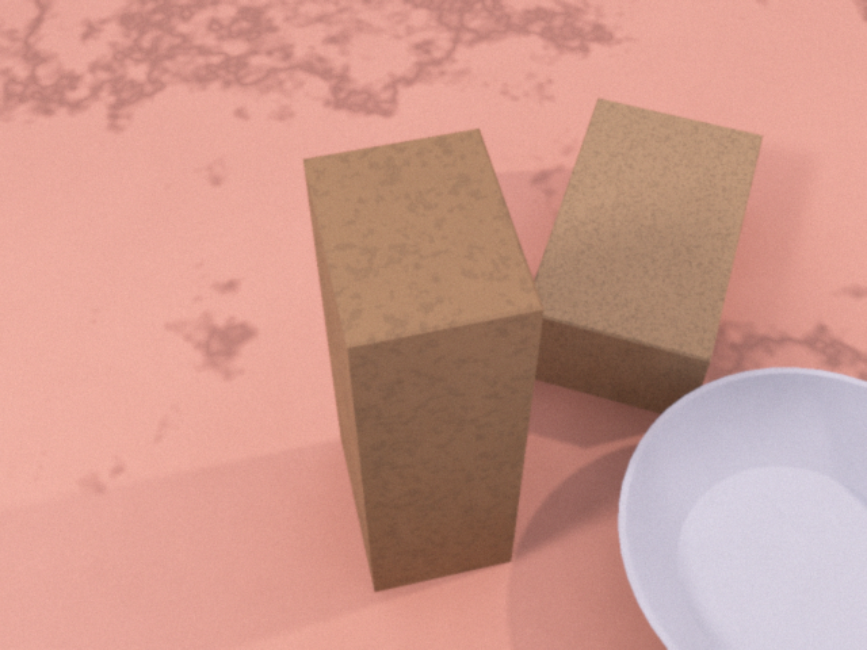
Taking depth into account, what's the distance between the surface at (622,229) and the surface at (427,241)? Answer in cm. 15.2
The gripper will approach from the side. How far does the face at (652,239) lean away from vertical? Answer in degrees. 90
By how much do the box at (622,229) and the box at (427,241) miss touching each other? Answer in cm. 2.4
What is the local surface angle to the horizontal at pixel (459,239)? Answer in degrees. 0
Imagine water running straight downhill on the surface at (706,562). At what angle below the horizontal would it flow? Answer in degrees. 0
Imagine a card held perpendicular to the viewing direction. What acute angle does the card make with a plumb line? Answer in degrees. 55
